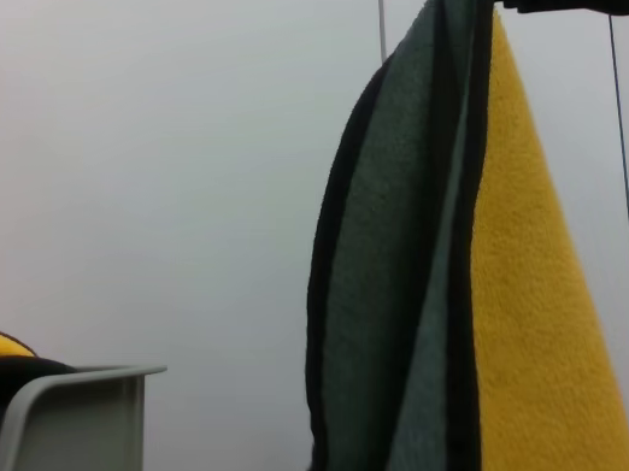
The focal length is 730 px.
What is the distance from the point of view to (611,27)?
780mm

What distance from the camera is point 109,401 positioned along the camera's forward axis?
0.239 m

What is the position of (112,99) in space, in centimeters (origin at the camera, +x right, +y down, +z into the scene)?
(-12.8, -8.7, 46.7)

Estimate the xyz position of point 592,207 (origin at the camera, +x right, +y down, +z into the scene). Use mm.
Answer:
(272, -27, 727)

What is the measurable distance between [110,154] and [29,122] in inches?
1.98

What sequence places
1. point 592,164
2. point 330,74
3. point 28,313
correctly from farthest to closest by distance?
point 592,164 > point 330,74 > point 28,313

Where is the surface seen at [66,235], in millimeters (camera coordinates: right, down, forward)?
(-149, 0, 443)

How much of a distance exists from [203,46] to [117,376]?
1.041ft

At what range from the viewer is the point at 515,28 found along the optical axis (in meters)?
0.690

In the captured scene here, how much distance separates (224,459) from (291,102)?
253 mm

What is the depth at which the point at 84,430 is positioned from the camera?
229mm

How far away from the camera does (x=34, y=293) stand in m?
0.429

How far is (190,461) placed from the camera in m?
0.464

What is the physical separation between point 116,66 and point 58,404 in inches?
11.89

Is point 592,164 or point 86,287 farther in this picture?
point 592,164

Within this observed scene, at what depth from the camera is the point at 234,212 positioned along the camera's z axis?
1.649ft

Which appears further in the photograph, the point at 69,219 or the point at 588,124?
the point at 588,124

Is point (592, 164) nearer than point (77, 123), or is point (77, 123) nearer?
point (77, 123)

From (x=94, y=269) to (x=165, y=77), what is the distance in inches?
5.34

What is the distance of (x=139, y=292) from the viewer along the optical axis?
462mm

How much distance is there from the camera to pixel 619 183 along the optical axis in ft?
2.495

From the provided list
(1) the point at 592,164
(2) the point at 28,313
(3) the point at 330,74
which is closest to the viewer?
(2) the point at 28,313

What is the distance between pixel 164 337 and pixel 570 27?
1.720ft
